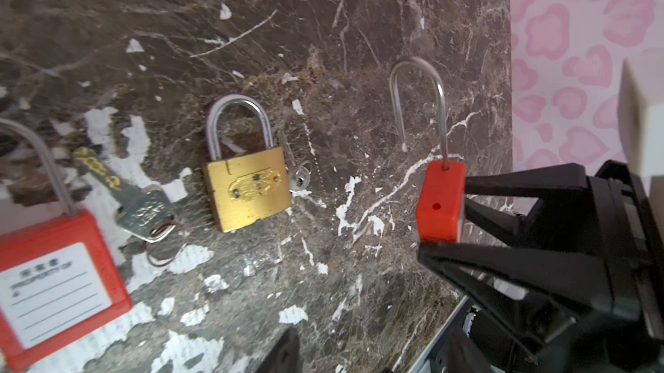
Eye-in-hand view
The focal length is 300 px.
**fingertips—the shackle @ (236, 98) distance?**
0.145 metres.

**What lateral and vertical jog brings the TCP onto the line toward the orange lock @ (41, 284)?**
Left: 0.126 metres and up: 0.000 metres.

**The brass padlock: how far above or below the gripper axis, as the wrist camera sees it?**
Up: 0.005 metres.

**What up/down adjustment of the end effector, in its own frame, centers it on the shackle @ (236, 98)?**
Up: 0.046 metres.

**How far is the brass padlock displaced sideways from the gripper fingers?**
Left: 0.071 metres.

